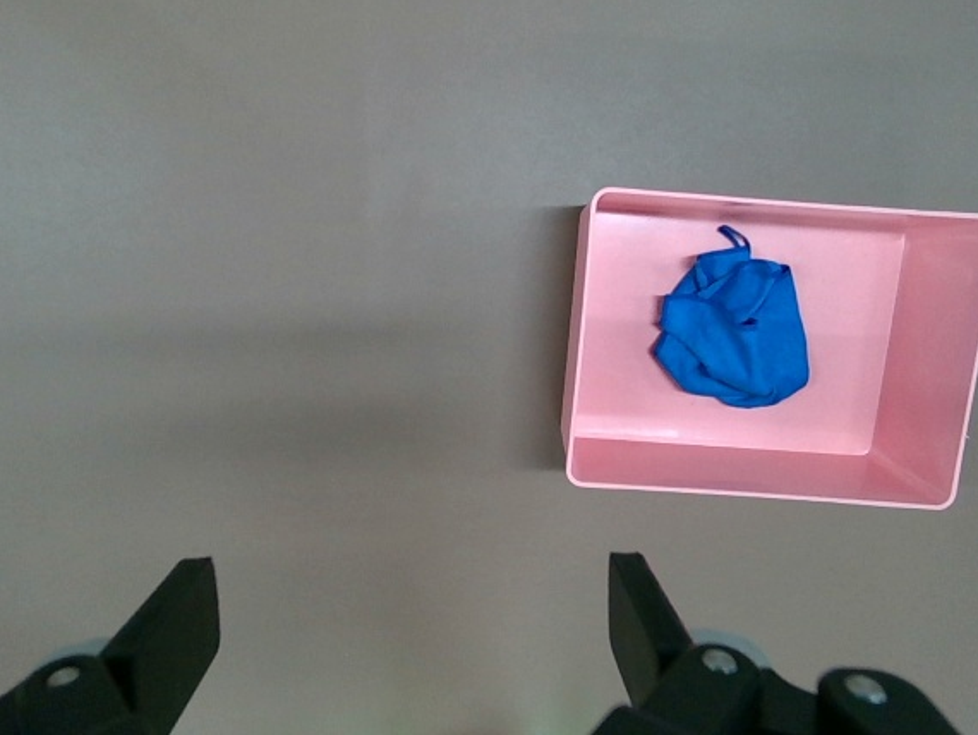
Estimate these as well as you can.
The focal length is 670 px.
Judging by the image, how wide do you think the cloth is? Give it in centimeters.
Answer:
~14.3 centimeters.
Give the 3D distance separating the cloth at pixel (735, 332) and the bin at pixel (934, 358). Give it in centimeters.
Answer:
~17.0 centimeters.
Compute the depth of the cloth in camera coordinates. Give it in centimeters.
Answer:
~58.0 centimeters.
Where along the depth axis is the bin, counting from the camera? Give it in centimeters.
Answer:
~56.7 centimeters.
